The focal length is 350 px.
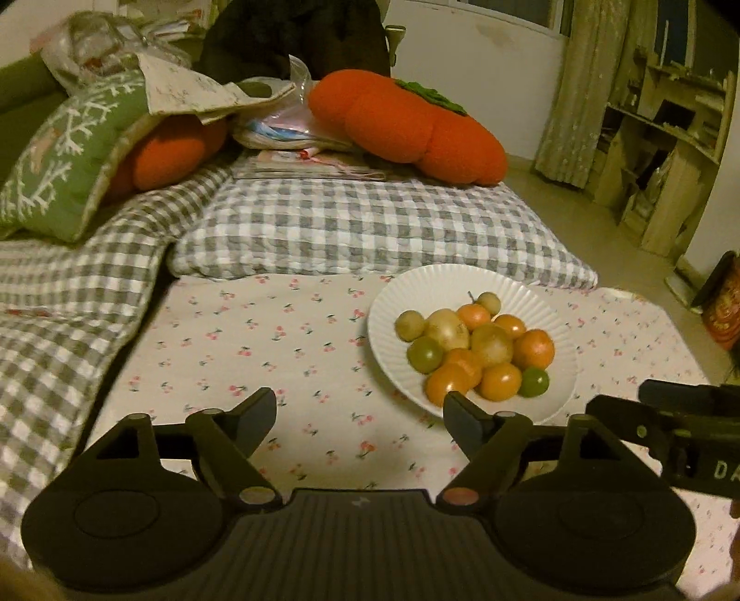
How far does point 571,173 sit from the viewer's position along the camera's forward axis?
5.933 feet

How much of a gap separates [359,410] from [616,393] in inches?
11.76

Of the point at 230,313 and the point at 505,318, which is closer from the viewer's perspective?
the point at 505,318

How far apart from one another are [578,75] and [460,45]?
0.76 meters

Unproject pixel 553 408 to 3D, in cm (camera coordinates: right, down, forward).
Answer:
(16.2, 7.6, 24.8)

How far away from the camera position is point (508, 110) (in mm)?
1824

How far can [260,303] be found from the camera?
14.62 inches

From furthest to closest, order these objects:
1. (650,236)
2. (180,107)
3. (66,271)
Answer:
(650,236) → (180,107) → (66,271)

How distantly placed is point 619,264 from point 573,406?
144.8 centimetres

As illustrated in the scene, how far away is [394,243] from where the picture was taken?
41.3 cm

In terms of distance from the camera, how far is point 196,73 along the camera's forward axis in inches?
17.14

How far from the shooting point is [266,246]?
0.40 metres

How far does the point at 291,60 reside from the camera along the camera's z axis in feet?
1.67

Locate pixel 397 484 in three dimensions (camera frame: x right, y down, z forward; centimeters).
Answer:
(3.0, 12.8, 24.2)

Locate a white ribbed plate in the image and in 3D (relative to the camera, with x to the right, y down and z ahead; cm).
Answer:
(467, 283), at (12.2, -3.7, 37.3)

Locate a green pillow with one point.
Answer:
(70,157)

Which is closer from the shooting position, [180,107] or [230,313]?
[230,313]

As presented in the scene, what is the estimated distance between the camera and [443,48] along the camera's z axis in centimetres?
159.5

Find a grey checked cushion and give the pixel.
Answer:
[370, 231]

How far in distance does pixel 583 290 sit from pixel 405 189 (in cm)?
31.6
